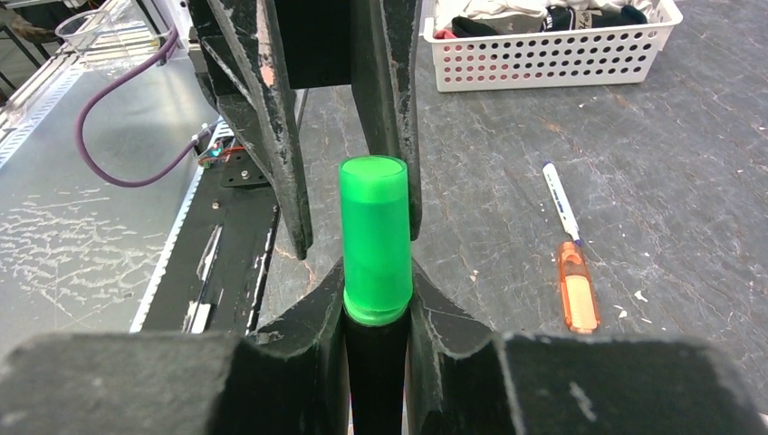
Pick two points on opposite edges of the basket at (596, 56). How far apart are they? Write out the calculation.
Physical size ≈ 27.6 cm
Edge pixels: (431, 46), (664, 46)
Size in pixels = 664 - 431 = 233 px
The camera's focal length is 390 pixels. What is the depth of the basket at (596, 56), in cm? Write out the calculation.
Depth = focal length · physical size / size in pixels = 390 · 27.6 / 233 = 46.2 cm
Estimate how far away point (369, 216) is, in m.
0.081
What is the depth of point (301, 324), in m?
0.084
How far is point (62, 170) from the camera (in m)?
0.568
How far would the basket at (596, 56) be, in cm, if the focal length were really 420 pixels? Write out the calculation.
Depth = focal length · physical size / size in pixels = 420 · 27.6 / 233 = 49.8 cm
